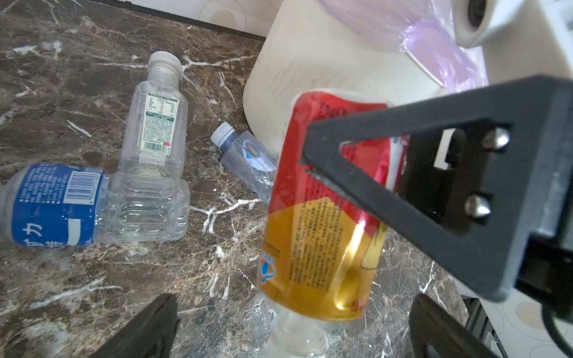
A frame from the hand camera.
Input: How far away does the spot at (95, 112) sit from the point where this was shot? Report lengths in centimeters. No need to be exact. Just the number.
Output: 28
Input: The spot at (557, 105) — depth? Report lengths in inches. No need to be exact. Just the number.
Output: 2
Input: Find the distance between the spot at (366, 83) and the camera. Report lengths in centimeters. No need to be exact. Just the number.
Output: 25
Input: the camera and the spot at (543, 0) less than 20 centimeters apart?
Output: yes
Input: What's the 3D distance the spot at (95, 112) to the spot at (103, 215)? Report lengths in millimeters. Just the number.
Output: 144
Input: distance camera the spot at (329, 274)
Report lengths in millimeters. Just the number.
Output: 99
